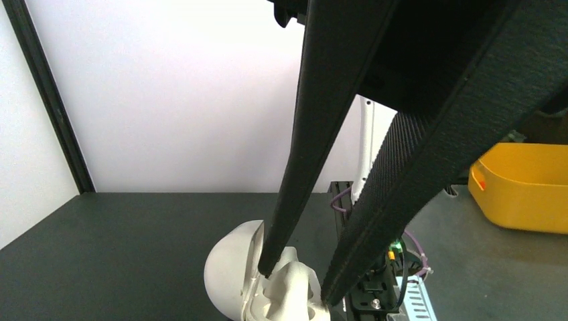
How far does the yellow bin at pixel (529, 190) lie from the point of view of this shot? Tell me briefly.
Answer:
Around 532mm.
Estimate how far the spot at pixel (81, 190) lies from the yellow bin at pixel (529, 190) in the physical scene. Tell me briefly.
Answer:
About 1089mm, straight-line.
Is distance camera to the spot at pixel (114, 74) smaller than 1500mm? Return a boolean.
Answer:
true
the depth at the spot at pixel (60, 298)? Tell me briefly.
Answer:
487mm or so.
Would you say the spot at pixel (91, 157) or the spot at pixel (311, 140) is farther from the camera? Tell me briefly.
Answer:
I think the spot at pixel (91, 157).
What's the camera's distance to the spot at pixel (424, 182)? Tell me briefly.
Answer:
Depth: 59mm.
